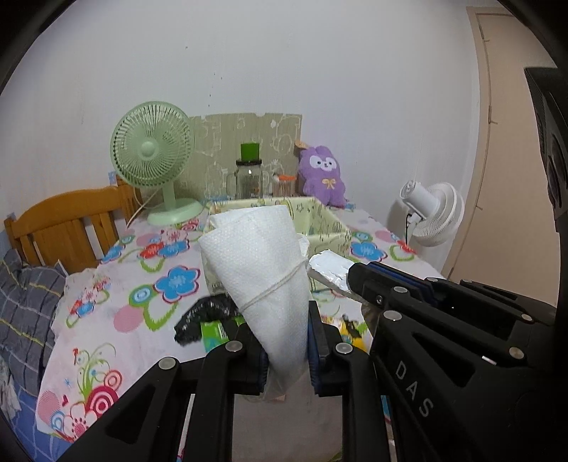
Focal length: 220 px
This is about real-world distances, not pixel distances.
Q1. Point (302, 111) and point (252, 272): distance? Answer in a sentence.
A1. Taking depth into account, point (302, 111) and point (252, 272) are 0.705 meters apart.

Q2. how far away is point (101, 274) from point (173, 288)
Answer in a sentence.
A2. The straight-line distance between point (173, 288) and point (101, 274) is 0.191 meters.

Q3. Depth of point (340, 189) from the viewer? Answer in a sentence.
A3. The distance between the lens and point (340, 189) is 0.639 meters.

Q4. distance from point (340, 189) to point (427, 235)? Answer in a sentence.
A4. The distance from point (340, 189) to point (427, 235) is 0.404 meters.

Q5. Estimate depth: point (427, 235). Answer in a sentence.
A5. From where the picture was taken, point (427, 235) is about 0.715 meters away.

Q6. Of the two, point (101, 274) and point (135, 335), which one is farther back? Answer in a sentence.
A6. Of point (101, 274) and point (135, 335), the one farther from the camera is point (101, 274).

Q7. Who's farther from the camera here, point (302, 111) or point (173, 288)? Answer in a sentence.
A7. Measured from the camera, the farther of point (302, 111) and point (173, 288) is point (302, 111).

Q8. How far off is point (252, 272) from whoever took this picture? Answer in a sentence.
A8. From the lens, point (252, 272) is about 0.085 meters away.

